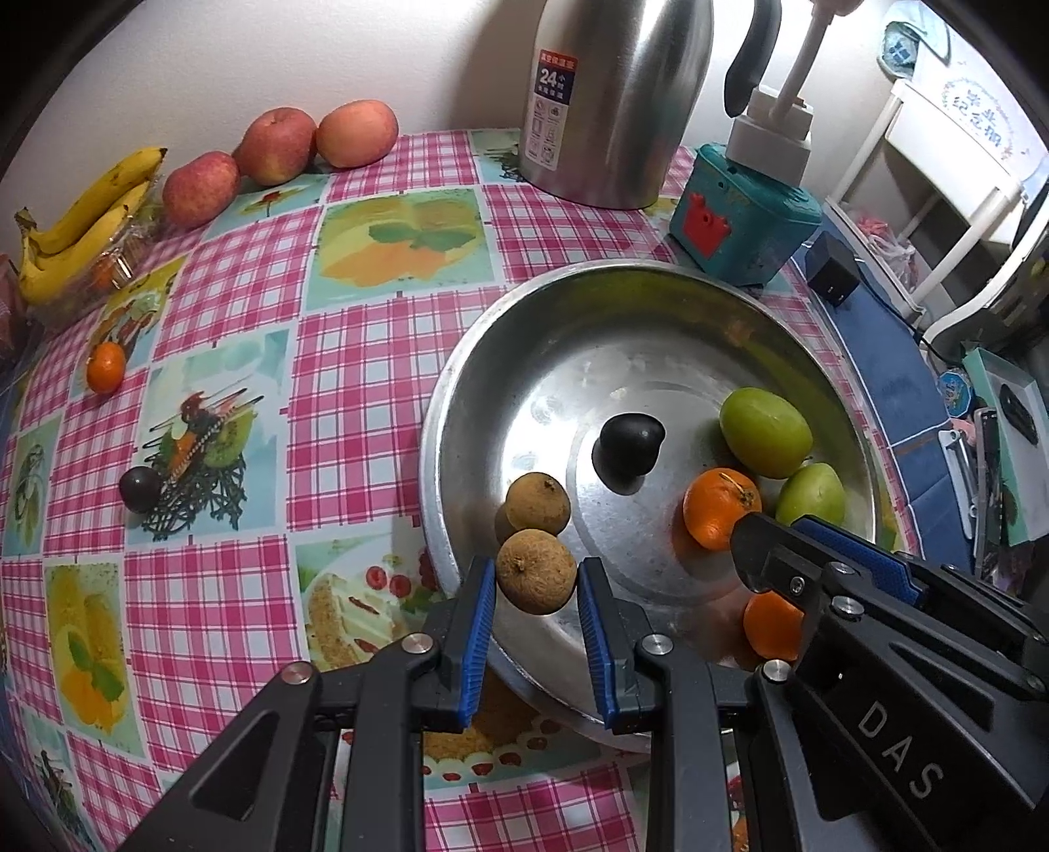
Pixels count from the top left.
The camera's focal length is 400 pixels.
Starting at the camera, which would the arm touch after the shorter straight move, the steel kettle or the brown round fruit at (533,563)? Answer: the brown round fruit
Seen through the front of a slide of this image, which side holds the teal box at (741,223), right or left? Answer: right
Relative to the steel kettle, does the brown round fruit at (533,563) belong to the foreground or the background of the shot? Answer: the foreground
